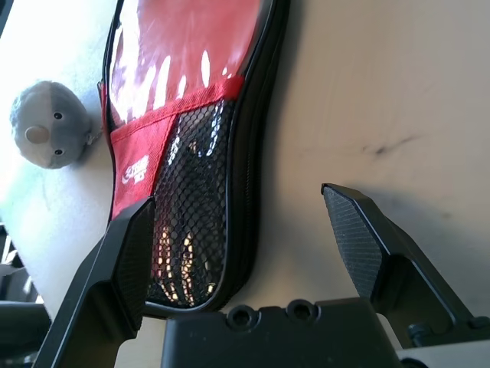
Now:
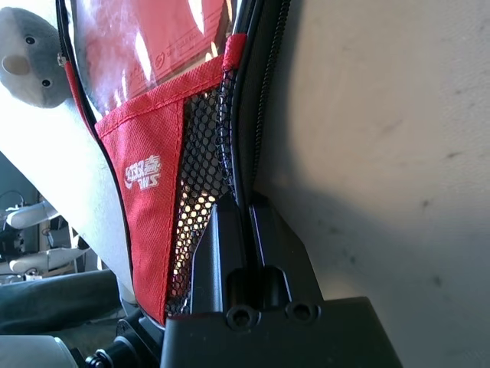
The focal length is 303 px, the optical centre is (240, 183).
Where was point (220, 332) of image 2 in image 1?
on the gripper
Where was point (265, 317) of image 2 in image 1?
on the gripper
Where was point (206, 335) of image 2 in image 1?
on the gripper
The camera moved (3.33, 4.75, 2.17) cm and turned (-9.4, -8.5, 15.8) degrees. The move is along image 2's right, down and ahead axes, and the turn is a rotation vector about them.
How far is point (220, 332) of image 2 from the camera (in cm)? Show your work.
Match in image 1: it moves with the camera, so can't triangulate
Depth ≈ 6.0 cm
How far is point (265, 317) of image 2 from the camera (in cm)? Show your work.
Match in image 1: it moves with the camera, so can't triangulate
Depth ≈ 6.2 cm
